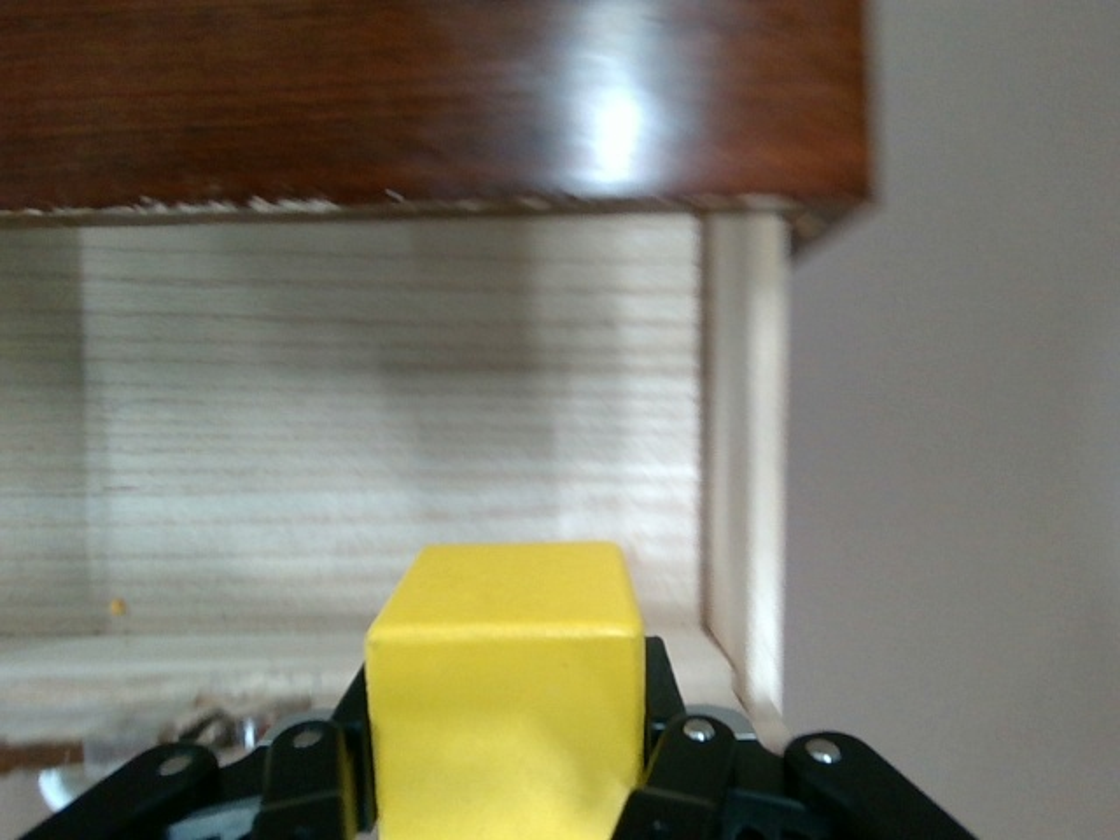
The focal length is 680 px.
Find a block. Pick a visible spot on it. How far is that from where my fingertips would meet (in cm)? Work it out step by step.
Where the fingertips would meet: pixel (519, 669), depth ≈ 16.4 cm
Block: pixel (508, 648), depth ≈ 11.8 cm
Forward = object depth − fingertip depth = 11.8 − 16.4 = -4.6 cm
Right of the fingertips ≈ 0.1 cm
Down from the fingertips ≈ -2.0 cm
Straight-line distance = √(forward² + right² + down²) = √((-4.6)² + 0.1² + (-2.0)²) = 5.0 cm
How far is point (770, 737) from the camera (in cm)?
18.0
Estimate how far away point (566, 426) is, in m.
0.261
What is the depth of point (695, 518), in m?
0.263
